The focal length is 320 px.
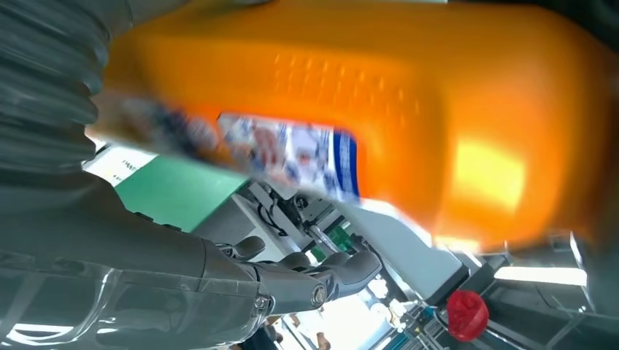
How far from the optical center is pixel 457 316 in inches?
54.17

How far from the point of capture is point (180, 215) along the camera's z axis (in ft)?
2.210

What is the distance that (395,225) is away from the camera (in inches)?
58.45

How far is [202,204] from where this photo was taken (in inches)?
28.27
